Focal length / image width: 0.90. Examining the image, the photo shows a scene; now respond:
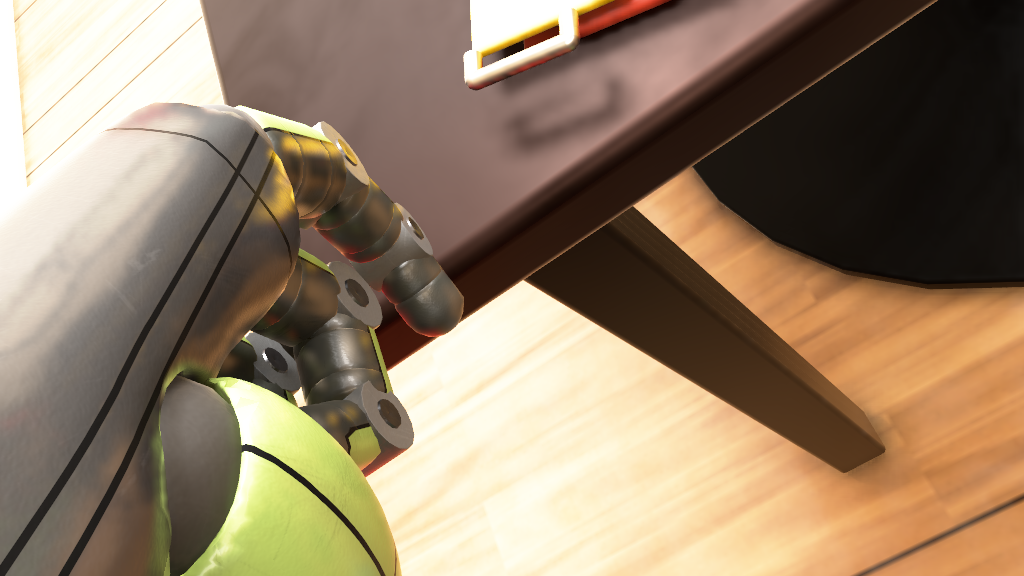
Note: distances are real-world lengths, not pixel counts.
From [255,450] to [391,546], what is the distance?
0.026 meters

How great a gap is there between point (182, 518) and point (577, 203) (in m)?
0.219

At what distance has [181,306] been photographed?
10.1 cm

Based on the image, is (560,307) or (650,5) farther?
(560,307)

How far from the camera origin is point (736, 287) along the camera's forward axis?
1.052 metres

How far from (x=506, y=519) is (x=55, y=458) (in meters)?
1.073

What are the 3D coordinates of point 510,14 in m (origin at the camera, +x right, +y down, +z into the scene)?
(0.000, -0.090, 0.306)

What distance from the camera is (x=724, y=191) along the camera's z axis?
1073mm

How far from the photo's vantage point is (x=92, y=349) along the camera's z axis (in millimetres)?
87

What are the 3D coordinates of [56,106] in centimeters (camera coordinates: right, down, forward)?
(-99.3, -39.6, 202.4)

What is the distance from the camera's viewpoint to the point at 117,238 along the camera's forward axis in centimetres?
10.0

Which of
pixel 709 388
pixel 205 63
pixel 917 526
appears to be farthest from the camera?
pixel 205 63

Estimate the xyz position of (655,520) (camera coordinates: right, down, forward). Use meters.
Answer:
(0.157, 0.255, 1.018)

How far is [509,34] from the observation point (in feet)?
0.995

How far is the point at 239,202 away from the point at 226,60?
31.8 cm

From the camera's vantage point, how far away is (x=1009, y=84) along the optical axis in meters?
0.918

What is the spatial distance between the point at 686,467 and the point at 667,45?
79.4 centimetres

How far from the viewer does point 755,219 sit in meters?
1.042

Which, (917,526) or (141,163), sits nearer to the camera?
(141,163)

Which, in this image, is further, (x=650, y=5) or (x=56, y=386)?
(x=650, y=5)

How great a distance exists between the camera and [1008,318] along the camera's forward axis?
89.3 cm

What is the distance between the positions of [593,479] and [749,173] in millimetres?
394

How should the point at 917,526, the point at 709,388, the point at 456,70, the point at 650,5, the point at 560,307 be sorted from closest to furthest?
1. the point at 650,5
2. the point at 456,70
3. the point at 709,388
4. the point at 917,526
5. the point at 560,307
